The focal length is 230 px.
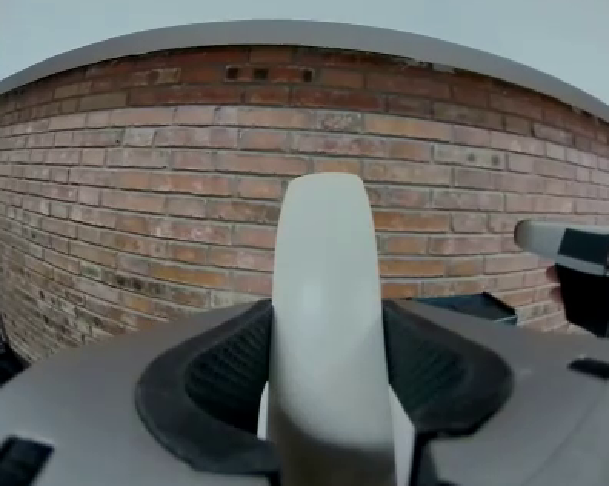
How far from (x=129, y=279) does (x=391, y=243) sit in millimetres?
744

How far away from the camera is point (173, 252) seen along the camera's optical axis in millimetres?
599

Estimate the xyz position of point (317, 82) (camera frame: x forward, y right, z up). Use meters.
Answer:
(0.479, 0.026, 0.391)

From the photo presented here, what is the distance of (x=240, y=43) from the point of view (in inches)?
16.50

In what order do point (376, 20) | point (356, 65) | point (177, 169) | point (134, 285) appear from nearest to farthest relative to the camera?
point (376, 20)
point (356, 65)
point (177, 169)
point (134, 285)

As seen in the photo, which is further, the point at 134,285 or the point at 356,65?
the point at 134,285

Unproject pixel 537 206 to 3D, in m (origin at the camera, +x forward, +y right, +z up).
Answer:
(0.516, 0.715, 0.071)

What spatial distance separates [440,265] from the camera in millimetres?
566

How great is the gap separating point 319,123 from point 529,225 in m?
0.48

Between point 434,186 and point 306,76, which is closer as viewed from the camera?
point 306,76

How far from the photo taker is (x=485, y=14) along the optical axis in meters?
0.28

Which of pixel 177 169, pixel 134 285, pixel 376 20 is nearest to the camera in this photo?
pixel 376 20

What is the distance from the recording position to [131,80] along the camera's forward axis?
500mm

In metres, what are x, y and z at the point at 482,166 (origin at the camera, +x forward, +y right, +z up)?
(0.502, 0.482, 0.186)

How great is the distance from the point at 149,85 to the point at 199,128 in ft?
0.74

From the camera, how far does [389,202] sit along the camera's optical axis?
537mm

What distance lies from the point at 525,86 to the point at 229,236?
3.056 ft

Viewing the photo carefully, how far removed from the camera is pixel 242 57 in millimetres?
472

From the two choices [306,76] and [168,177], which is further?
[168,177]

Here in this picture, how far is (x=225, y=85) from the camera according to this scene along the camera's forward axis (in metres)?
0.49

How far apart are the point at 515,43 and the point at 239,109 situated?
72.6 cm

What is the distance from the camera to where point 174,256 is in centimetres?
60.0

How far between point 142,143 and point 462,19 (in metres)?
0.88
